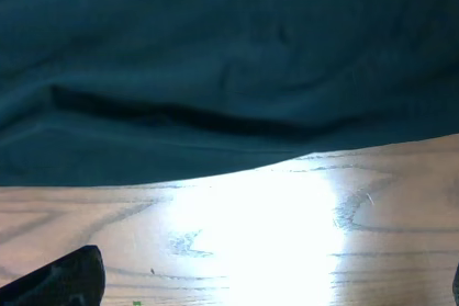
(1) Tool tip moves 40 cm along its heading. Still short of the black cloth at (146, 67) afterwards? Answer yes or no.
Solution: No
(2) If you want to line up with the black cloth at (146, 67), is it a left or a right move?
Solution: left
